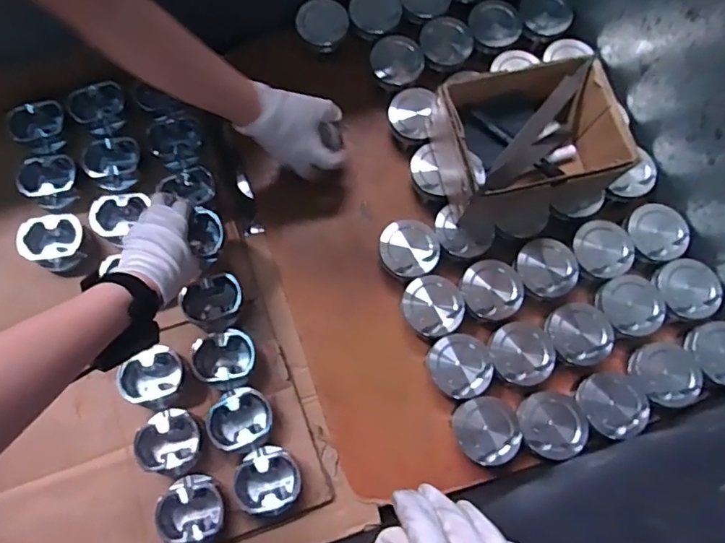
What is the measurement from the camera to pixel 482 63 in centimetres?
76.5

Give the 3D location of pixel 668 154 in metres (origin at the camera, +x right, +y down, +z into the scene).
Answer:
(0.382, -0.147, 0.686)

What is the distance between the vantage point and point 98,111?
69.4 cm

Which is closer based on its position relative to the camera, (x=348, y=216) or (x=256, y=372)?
(x=256, y=372)

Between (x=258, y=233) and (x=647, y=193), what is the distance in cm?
51.7

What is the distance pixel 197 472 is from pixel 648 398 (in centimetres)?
53.9

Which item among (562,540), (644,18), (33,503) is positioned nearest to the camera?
(562,540)

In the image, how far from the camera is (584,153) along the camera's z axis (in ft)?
2.221

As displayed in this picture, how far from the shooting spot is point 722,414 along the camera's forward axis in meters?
0.565

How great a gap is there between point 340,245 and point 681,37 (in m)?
0.460

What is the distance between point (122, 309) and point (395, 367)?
0.350m

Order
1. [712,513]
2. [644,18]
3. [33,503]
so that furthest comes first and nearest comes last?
[644,18]
[33,503]
[712,513]

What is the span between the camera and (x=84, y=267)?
0.671 m

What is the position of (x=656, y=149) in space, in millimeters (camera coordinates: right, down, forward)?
(376, -158, 699)

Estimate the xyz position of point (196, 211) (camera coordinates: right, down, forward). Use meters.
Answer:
(-0.195, -0.071, 0.594)

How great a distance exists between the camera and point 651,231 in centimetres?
68.2

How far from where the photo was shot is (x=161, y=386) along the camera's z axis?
1.982 ft

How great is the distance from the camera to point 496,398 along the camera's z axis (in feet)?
2.106

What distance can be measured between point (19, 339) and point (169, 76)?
28.5 centimetres

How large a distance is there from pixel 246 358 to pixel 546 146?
46.2 cm

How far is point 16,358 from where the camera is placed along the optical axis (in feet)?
1.105

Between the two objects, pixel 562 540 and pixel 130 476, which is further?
pixel 130 476

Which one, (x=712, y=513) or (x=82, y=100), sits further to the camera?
(x=82, y=100)
